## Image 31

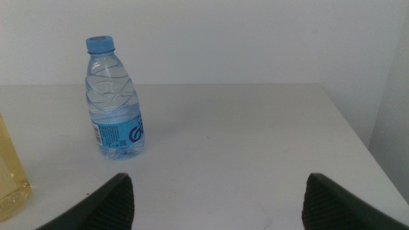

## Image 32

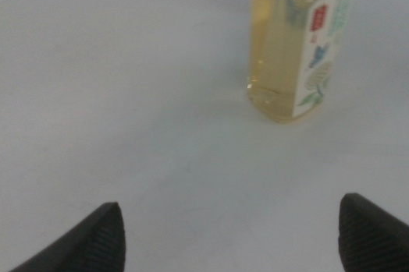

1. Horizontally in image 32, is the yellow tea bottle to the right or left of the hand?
right
